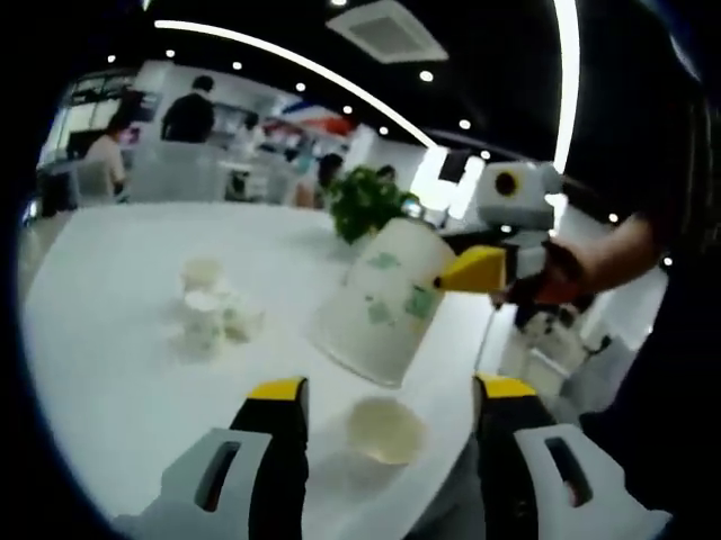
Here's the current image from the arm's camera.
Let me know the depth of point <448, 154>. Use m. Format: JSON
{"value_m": 2.12}
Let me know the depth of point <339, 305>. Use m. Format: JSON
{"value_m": 0.13}
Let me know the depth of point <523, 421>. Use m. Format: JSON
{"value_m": 0.06}
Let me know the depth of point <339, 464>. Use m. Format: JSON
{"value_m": 0.21}
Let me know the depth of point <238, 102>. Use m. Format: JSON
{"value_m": 2.98}
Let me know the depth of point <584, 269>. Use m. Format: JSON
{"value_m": 0.19}
